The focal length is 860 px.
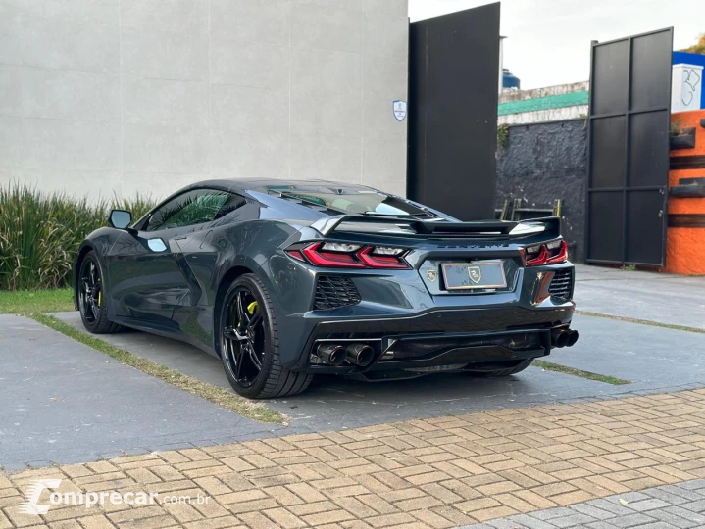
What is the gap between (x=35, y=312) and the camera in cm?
844

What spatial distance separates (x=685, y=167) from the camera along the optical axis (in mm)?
15141

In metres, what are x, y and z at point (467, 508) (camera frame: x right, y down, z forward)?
(0.48, 1.02, 3.57)

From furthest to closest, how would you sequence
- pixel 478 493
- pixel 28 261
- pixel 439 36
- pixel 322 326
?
pixel 439 36, pixel 28 261, pixel 322 326, pixel 478 493

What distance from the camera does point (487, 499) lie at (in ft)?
12.1

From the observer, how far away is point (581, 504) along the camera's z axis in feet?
12.0

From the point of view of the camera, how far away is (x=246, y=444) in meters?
4.32

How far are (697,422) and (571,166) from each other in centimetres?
1277

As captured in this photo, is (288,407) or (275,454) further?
(288,407)

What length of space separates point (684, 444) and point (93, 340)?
4.57 meters

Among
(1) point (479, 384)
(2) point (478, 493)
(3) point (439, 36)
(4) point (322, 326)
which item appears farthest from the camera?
(3) point (439, 36)

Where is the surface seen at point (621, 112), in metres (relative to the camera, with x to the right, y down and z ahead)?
(4.99, -2.83, 15.99)

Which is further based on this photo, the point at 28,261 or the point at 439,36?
the point at 439,36

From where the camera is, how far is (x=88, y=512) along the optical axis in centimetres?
337

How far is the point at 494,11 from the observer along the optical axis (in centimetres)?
1356

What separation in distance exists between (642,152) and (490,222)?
11537 mm

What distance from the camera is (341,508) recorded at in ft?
11.5

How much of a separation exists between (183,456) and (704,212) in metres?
13.0

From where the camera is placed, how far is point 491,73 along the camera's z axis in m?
13.8

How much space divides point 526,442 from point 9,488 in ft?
8.33

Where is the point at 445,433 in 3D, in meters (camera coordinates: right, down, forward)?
(0.50, 0.92, 4.66)

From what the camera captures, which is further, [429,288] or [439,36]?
[439,36]

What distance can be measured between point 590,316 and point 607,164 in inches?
304
